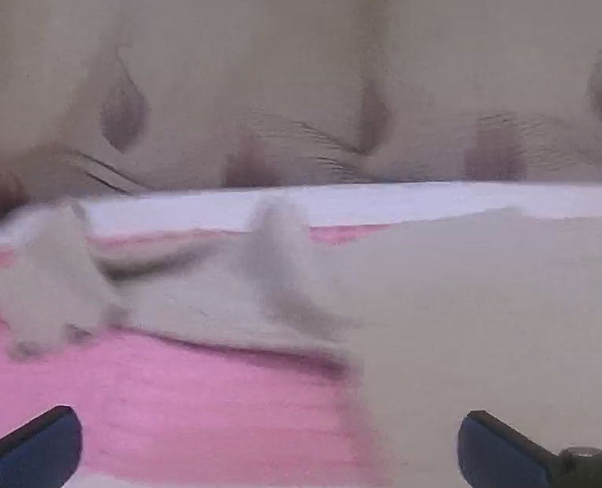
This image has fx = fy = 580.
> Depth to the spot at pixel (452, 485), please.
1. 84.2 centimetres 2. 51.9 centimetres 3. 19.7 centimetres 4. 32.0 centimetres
3.
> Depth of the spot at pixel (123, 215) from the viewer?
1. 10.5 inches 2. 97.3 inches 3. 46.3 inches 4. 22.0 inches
4.
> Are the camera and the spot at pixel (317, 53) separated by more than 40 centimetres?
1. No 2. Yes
2.
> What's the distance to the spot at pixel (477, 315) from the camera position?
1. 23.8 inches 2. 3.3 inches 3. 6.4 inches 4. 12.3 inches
4.
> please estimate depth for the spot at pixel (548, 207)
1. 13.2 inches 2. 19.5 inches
2.
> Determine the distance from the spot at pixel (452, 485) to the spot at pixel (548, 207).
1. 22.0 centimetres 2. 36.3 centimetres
2.
